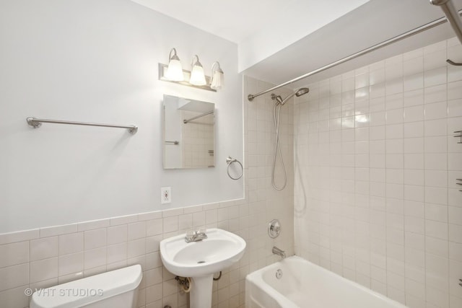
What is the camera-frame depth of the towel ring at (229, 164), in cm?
181.0
